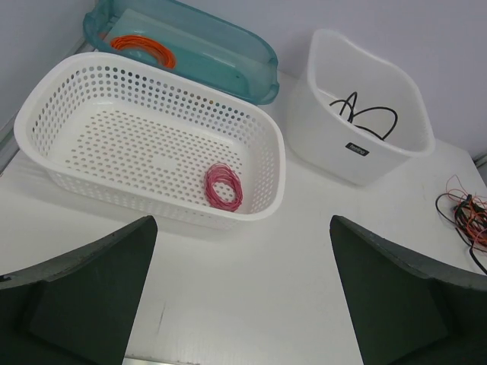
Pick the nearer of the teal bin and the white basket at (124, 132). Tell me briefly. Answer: Closer: the white basket
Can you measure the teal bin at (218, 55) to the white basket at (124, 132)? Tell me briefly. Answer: They're about 0.348 meters apart.
